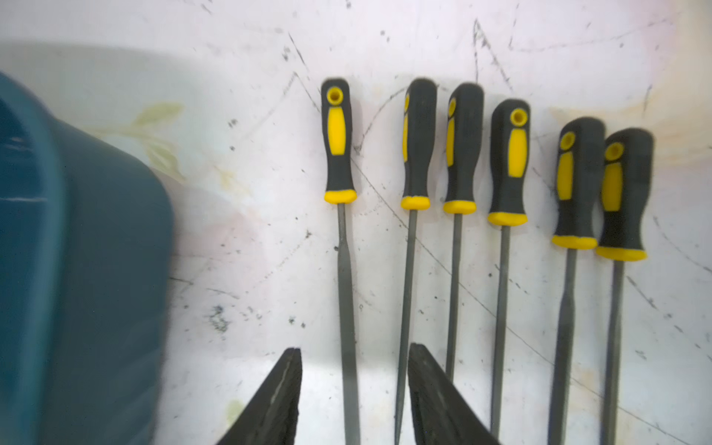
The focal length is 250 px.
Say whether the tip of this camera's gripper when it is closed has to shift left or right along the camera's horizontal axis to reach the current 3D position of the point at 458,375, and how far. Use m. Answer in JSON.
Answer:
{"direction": "right", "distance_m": 0.055}

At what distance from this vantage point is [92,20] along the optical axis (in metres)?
0.148

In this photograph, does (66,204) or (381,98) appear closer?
(66,204)

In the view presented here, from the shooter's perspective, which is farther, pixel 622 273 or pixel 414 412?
pixel 622 273

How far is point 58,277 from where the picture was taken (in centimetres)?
6.9

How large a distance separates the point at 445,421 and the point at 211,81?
180 millimetres

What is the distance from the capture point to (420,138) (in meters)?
0.124

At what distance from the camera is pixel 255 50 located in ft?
0.477

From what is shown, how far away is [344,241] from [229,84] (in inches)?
4.23

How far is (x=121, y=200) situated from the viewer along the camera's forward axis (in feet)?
0.309

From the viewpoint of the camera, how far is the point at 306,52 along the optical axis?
145 millimetres

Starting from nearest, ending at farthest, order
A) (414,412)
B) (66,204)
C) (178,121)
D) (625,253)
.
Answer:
(66,204), (414,412), (625,253), (178,121)

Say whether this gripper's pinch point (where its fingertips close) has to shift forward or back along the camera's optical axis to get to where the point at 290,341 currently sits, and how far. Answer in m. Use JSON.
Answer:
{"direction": "forward", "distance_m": 0.037}

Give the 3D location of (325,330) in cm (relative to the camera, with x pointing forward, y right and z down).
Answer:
(13.2, -1.4, 5.6)

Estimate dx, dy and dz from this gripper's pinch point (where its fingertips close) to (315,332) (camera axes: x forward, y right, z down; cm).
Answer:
(3.7, -2.0, 0.6)

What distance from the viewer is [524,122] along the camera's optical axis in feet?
0.417

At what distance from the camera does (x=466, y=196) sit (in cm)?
12.3

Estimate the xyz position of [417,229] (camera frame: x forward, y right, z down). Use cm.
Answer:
(13.7, 3.5, 0.6)

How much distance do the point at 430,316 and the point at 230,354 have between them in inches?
4.24

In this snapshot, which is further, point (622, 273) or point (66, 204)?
point (622, 273)

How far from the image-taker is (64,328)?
70 mm

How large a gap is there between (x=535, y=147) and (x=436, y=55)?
0.244 ft

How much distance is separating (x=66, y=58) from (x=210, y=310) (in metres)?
0.162

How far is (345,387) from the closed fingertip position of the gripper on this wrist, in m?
0.047

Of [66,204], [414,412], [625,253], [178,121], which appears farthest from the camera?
[178,121]

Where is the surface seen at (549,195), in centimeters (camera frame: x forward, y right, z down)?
(13.8, 11.0, -1.1)

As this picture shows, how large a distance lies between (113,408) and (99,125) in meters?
0.139
